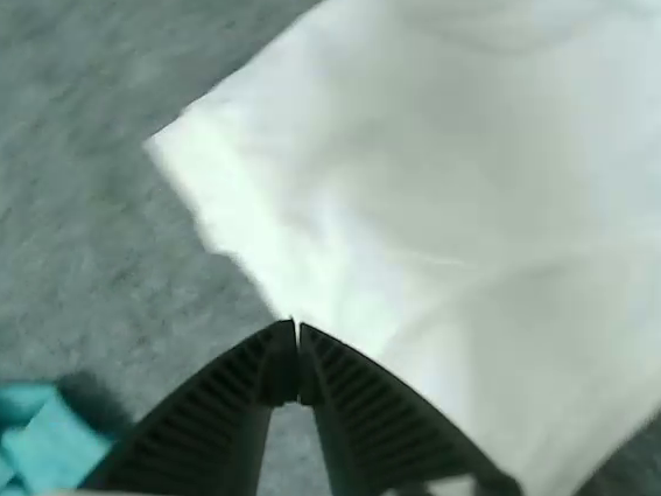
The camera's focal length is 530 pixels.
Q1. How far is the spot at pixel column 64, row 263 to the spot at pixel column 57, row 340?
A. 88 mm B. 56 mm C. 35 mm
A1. C.

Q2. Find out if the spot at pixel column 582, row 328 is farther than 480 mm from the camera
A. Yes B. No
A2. B.

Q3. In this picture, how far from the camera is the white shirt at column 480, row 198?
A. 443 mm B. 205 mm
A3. B.

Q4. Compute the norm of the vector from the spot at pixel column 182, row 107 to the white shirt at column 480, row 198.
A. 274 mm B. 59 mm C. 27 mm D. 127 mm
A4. D.

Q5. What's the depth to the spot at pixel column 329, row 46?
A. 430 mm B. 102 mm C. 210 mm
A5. C.

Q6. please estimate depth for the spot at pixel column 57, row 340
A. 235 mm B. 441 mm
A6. A.

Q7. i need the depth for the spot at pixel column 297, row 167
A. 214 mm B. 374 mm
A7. A.

